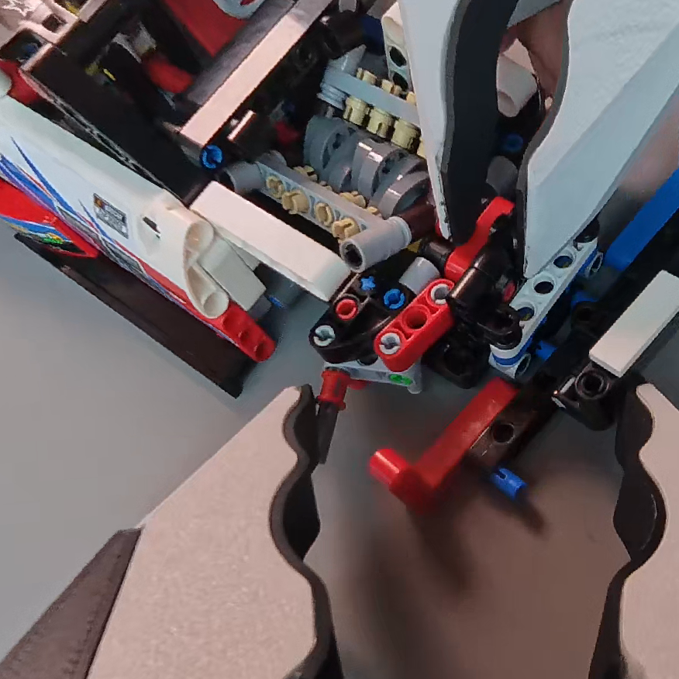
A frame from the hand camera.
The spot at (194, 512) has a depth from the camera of 10 centimeters.
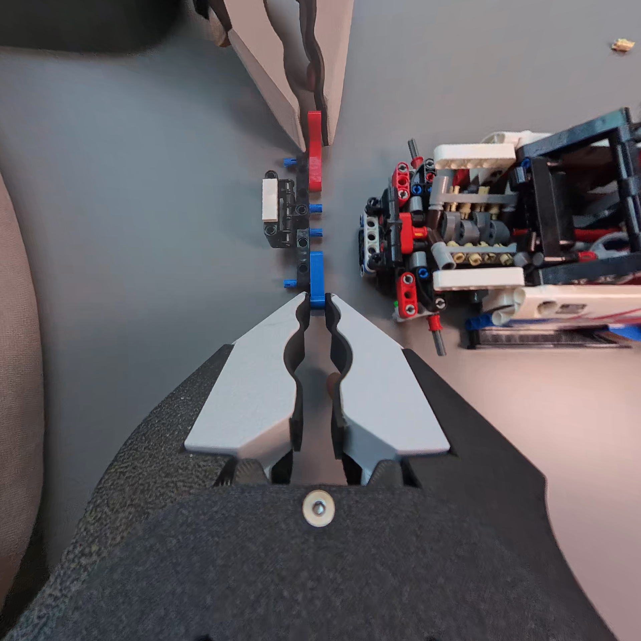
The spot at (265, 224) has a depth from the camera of 15 centimeters.
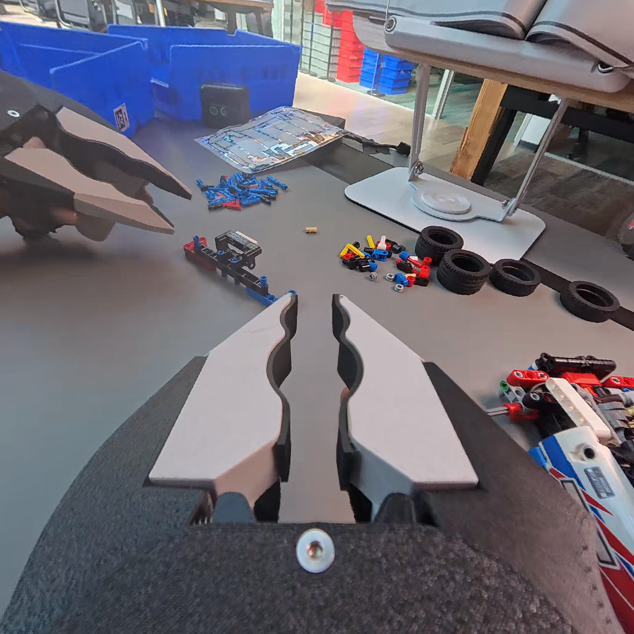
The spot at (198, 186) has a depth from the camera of 40 centimeters.
